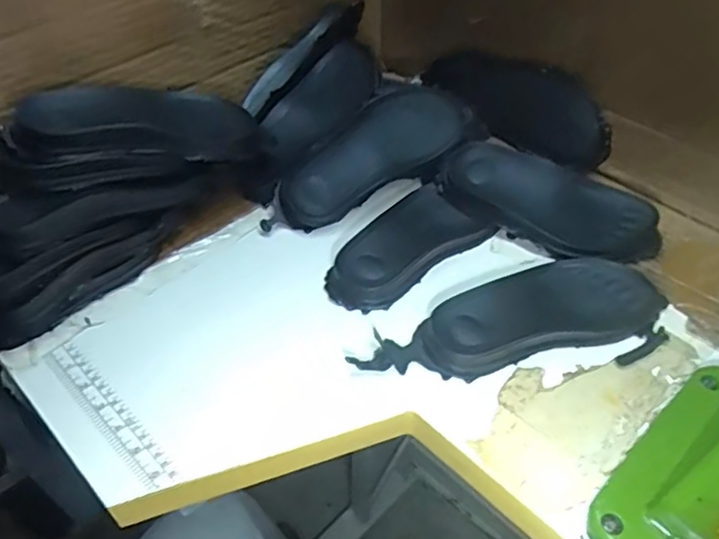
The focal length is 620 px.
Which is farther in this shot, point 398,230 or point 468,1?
point 468,1

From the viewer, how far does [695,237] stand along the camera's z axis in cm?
60.2

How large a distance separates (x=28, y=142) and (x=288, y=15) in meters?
0.31

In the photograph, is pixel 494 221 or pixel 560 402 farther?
pixel 494 221

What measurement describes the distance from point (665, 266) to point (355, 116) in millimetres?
327

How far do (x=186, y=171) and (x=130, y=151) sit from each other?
51mm

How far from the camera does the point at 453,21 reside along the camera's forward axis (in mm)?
675

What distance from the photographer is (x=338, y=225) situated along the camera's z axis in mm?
617

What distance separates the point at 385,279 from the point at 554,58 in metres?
0.29

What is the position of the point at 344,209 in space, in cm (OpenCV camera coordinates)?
(-1.5, -5.9, 61.3)

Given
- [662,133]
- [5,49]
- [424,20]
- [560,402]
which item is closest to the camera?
[560,402]

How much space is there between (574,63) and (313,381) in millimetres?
408

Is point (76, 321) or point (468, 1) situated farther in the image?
point (468, 1)

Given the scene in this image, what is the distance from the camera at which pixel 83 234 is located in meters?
0.52

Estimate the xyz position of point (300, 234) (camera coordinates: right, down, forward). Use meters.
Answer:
(-0.058, -0.034, 0.607)

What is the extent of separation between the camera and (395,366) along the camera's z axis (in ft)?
1.61

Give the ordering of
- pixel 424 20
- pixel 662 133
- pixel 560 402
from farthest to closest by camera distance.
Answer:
1. pixel 424 20
2. pixel 662 133
3. pixel 560 402

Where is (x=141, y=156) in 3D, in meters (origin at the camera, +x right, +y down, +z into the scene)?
(-0.191, -0.099, 0.544)

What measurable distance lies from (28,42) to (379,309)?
38.6 centimetres

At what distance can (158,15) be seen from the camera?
1.974 ft

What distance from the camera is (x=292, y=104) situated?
2.167 feet

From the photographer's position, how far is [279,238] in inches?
23.69

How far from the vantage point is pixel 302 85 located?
66.5 centimetres
